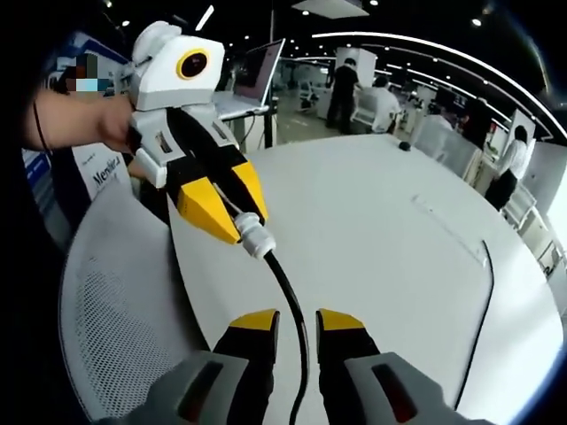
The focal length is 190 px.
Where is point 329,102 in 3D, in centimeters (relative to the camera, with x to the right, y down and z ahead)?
(77.7, -240.6, 325.5)

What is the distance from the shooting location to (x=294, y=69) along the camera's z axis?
3.94 meters

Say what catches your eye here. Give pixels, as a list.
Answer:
- cable (288, 293)

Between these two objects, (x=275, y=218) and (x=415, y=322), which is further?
(x=275, y=218)

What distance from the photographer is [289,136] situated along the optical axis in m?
2.75

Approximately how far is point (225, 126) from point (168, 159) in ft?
0.23

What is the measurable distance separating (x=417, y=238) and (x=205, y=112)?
440 mm

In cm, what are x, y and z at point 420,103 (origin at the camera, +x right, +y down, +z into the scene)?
(347.5, -313.6, 341.5)

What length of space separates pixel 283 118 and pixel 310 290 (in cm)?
405.3

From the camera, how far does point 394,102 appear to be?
2.06 meters

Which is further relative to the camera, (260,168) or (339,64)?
(339,64)

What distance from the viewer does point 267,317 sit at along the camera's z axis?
0.09m

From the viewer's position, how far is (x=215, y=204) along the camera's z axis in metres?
0.11

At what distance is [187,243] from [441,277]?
498 millimetres

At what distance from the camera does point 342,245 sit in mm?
328

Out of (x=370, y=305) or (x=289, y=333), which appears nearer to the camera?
(x=289, y=333)

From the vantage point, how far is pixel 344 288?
266mm

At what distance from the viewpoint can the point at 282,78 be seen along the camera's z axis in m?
4.09
